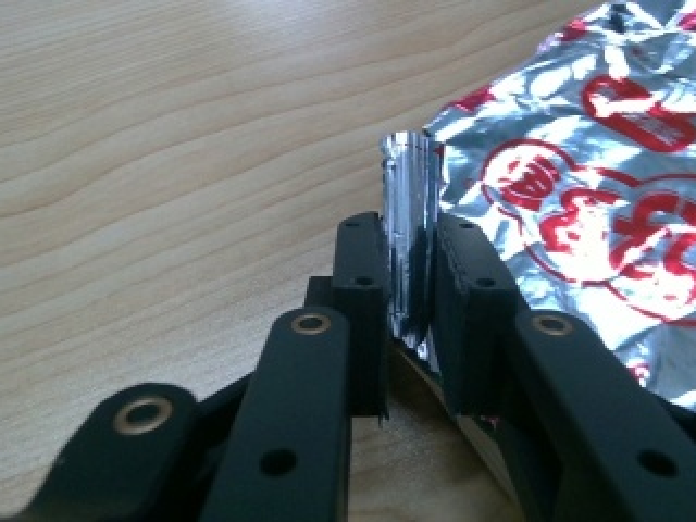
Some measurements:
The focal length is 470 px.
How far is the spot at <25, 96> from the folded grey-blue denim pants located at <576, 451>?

I'd need a view that shows the folded grey-blue denim pants, and this one doesn't.

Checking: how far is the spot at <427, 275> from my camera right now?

About 3.7 inches from the camera.

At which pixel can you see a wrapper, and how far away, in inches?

<651, 185>, 4.3 inches

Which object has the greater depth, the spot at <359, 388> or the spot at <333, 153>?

It's the spot at <333, 153>.

